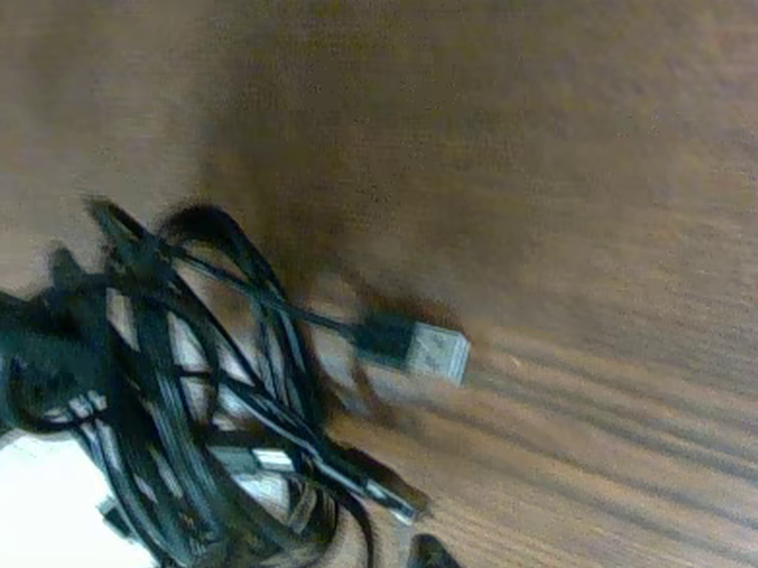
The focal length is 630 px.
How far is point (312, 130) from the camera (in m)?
0.188
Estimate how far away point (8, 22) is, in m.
0.259
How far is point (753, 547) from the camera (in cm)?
13.9
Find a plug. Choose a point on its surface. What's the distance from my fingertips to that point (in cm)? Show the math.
Where the fingertips would meet: at (331, 562), depth ≈ 9.5 cm
Plug: at (405, 344), depth ≈ 17.7 cm
Forward = object depth - fingertip depth = 17.7 - 9.5 = 8.2 cm
Right of the fingertips ≈ 2.0 cm
Down from the fingertips ≈ -3.1 cm
Total distance = √(forward² + right² + down²) = √(8.2² + 2.0² + (-3.1)²) = 9.0 cm
